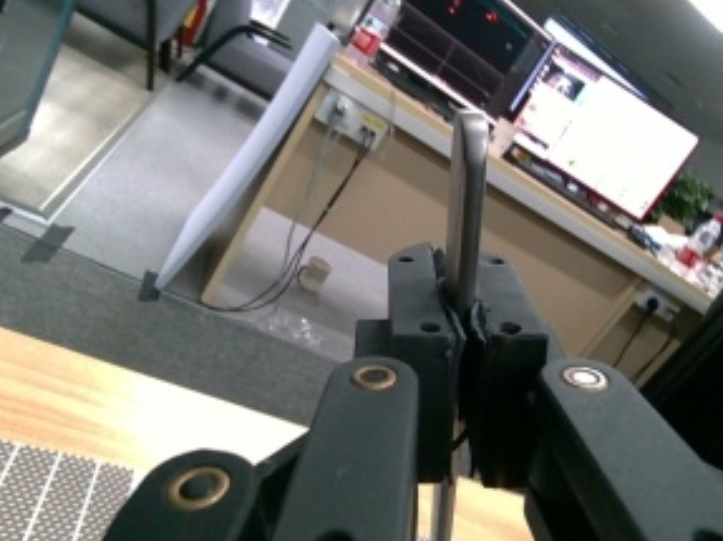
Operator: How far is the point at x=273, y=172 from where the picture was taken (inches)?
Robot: Roughly 54.0 in.
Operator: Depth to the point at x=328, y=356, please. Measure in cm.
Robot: The depth is 161.9 cm.
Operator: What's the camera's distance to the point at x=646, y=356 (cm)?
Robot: The point at x=646, y=356 sits about 177.5 cm away.
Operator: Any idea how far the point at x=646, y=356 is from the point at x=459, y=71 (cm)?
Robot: Around 112.9 cm, point to point.
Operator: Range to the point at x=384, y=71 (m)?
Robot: It's roughly 1.611 m from the lens.
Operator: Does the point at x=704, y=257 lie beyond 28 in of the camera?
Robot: yep
